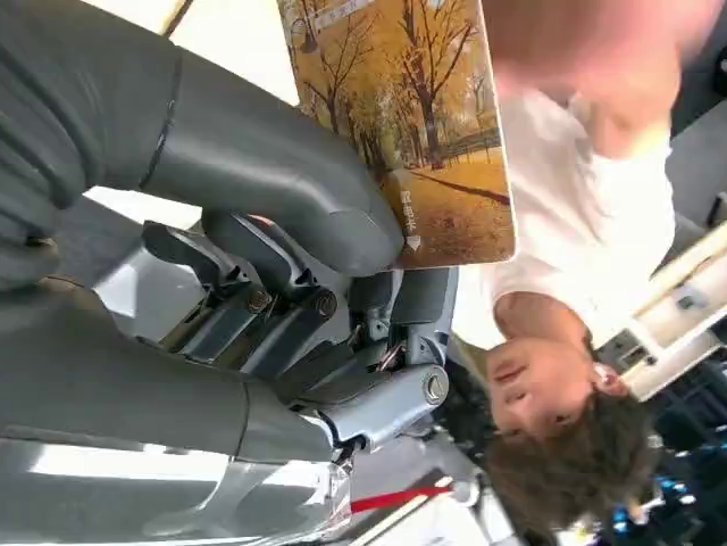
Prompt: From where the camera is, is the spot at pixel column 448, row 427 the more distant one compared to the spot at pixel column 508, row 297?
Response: Yep

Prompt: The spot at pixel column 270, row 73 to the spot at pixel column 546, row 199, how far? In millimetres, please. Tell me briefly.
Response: Roughly 406 millimetres in a straight line.

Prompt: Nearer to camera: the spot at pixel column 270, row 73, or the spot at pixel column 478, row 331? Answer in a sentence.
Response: The spot at pixel column 270, row 73 is nearer.

